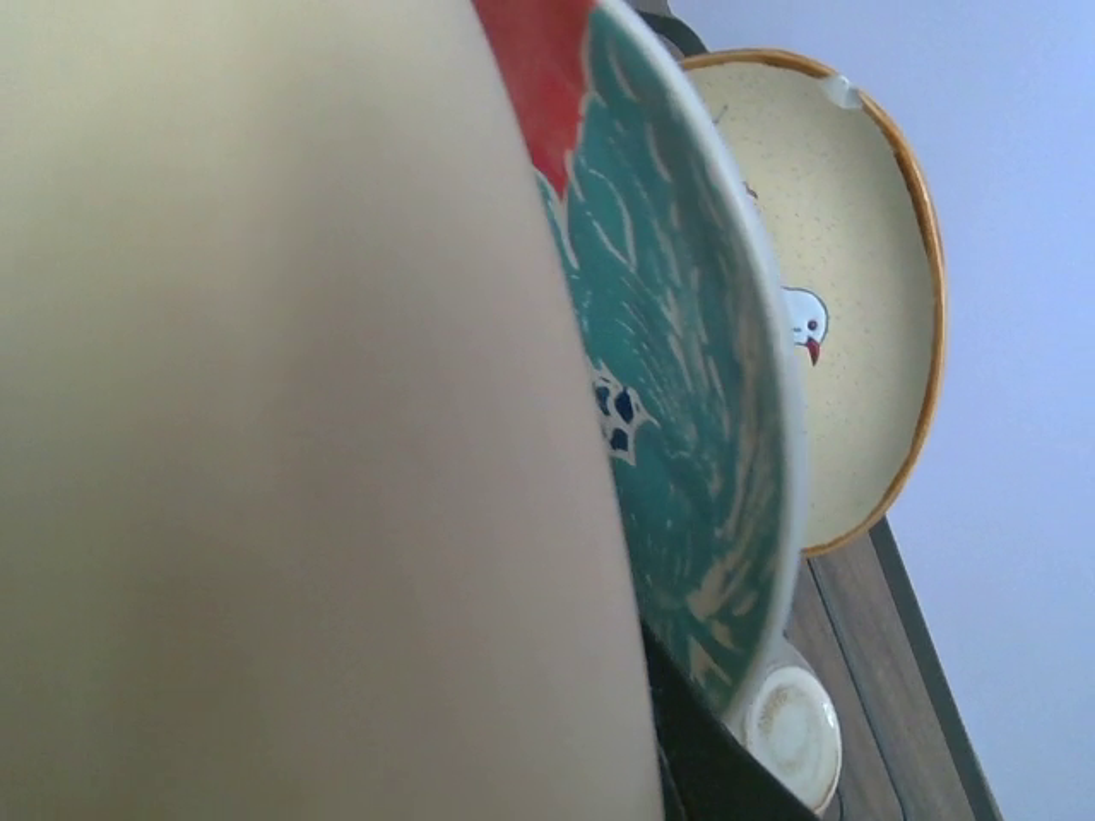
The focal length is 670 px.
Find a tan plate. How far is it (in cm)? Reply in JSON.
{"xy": [834, 180], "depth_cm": 21.9}
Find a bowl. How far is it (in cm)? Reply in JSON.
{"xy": [668, 257], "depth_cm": 12.6}
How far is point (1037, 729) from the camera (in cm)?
46.9
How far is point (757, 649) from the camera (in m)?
0.121
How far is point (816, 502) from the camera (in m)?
0.249
